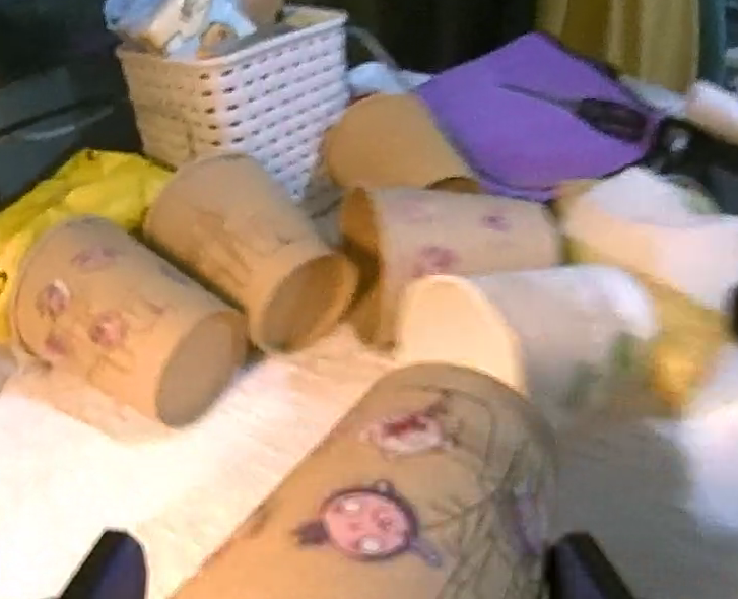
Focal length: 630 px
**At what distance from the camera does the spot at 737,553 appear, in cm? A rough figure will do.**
19cm

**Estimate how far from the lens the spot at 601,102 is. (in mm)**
430mm

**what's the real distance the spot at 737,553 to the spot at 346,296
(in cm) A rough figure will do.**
20cm

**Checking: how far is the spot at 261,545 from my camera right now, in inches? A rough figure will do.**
3in

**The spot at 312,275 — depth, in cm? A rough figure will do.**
26cm

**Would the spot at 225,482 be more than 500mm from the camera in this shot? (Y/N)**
N

